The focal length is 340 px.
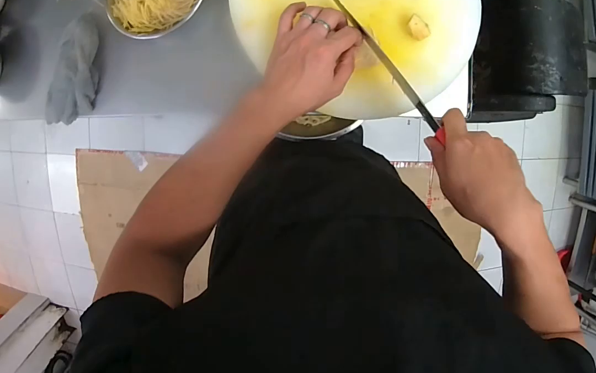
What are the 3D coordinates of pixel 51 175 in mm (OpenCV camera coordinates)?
(-1162, -3, 1299)

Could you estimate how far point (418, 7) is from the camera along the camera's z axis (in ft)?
1.308

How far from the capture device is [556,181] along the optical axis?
4.873 ft

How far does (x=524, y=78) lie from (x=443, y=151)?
0.422 meters

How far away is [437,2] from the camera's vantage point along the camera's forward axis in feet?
1.299

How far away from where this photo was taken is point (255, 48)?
15.95 inches

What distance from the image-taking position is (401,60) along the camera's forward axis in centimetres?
42.4

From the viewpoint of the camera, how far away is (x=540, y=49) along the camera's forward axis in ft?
1.649

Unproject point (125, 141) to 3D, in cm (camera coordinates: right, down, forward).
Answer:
(-73.8, -16.7, 131.0)

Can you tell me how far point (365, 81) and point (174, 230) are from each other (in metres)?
0.297

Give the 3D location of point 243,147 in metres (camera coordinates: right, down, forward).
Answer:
(-0.059, -0.041, 0.365)

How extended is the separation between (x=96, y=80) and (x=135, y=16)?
0.471 ft

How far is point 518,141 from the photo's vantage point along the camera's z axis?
4.755 ft

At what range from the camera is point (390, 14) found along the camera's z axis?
1.331 feet

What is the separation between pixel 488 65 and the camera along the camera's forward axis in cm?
75.5
